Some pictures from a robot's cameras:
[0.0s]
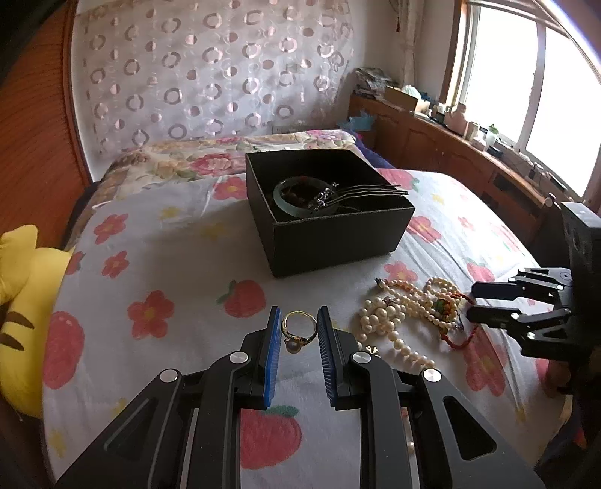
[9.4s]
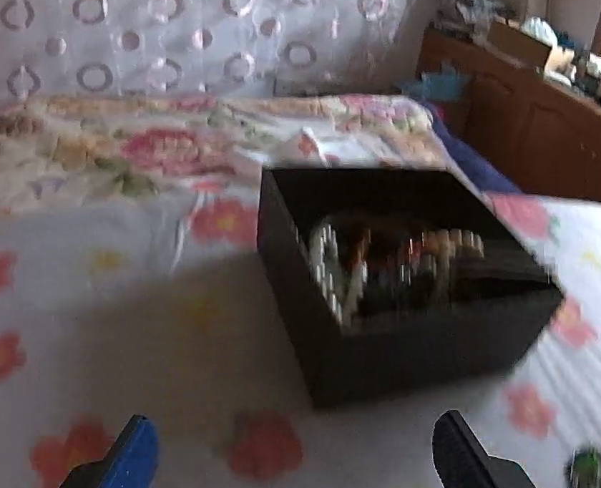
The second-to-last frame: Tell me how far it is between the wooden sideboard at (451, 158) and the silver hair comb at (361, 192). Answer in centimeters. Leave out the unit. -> 141.0
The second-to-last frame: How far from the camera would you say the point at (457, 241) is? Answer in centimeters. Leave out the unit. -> 25.2
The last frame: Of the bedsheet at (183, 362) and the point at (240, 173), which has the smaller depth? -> bedsheet at (183, 362)
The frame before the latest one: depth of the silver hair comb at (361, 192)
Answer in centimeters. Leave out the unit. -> 20.5
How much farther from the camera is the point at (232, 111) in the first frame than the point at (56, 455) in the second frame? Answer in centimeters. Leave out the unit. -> 142.6
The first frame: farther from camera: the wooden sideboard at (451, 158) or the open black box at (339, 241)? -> wooden sideboard
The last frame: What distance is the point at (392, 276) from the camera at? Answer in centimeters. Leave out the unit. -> 21.9
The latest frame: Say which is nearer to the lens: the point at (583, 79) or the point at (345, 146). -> point at (345, 146)
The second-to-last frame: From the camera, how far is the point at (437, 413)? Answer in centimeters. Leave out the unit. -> 4.6
